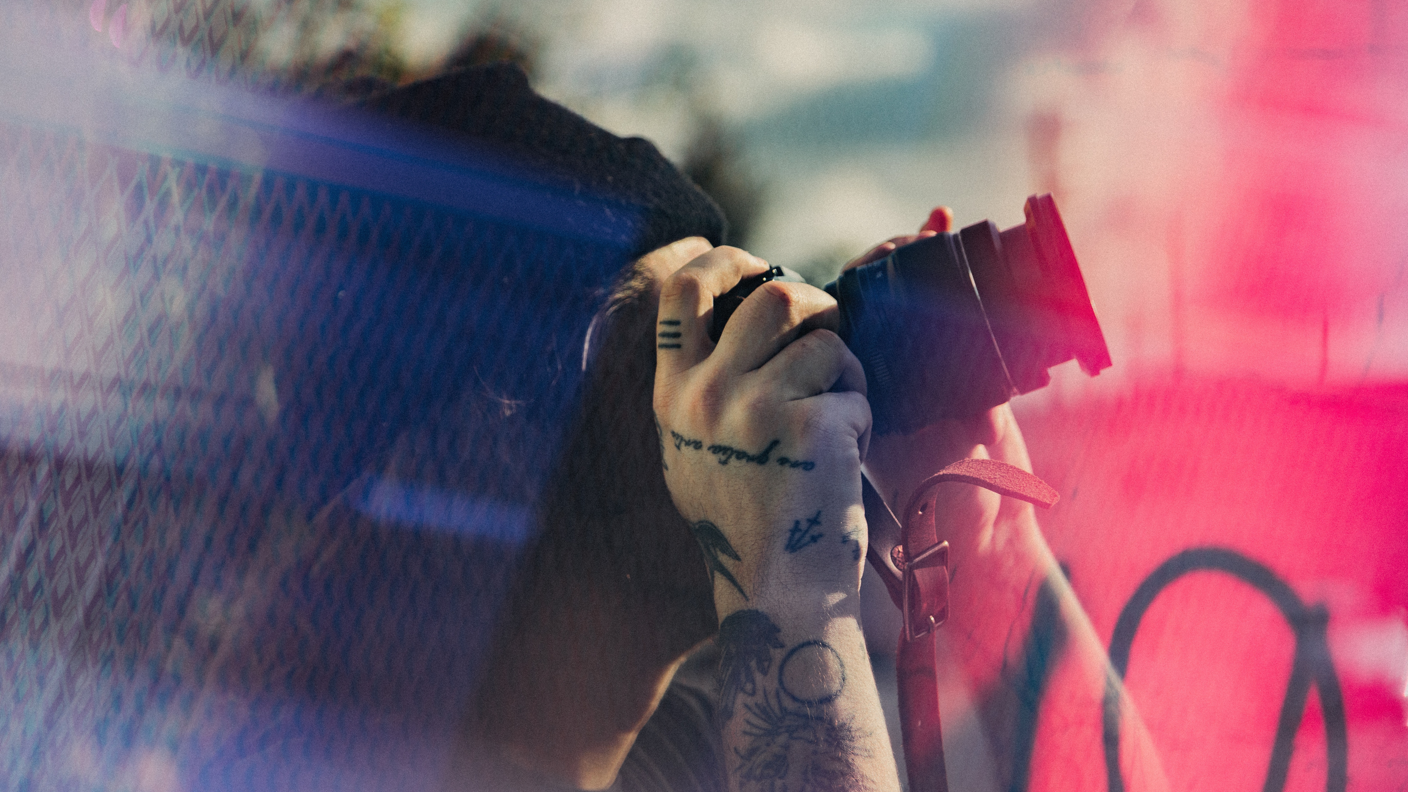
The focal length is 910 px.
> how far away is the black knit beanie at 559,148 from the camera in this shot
41.0 cm.
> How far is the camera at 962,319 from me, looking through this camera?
36.4 cm.
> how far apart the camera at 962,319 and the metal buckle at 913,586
11.4 cm.
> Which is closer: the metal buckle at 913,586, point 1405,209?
The metal buckle at 913,586.
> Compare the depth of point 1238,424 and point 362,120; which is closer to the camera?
Point 362,120.
